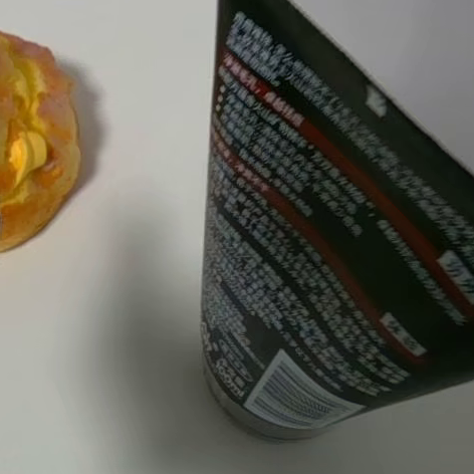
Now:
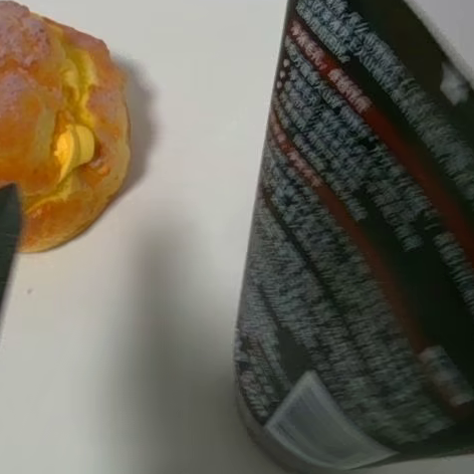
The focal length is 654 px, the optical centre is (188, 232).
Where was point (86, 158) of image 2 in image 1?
[40, 162]
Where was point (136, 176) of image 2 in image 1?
[87, 175]
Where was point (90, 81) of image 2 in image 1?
[39, 89]
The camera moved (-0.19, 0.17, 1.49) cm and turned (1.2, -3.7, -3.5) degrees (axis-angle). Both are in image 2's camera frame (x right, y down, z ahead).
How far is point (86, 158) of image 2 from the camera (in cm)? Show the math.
Same point in image 1: (40, 162)
Lens distortion: small
Corrected for the turn = (40, 162) rotated by (-1.2, 3.7, 3.5) degrees = (88, 169)
Parallax in y = 169 − 158 = 11 px
Pixels from centre = 169 − 232 = -63 px
Depth = (focal length × move down − pixels from centre × move ahead) ÷ parallax = (654 × 0.17 − (-63) × 1.49) ÷ 11 = (111.18 − (-93.87)) ÷ 11 = 205.05 ÷ 11 = 18.6 cm
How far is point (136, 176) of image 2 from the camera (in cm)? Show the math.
Same point in image 1: (87, 175)
Lens distortion: small
Corrected for the turn = (87, 175) rotated by (-1.2, 3.7, 3.5) degrees = (133, 184)
Parallax in y = 184 − 176 = 8 px, too small to triangulate
Depth by eye ≈ 23.5 cm
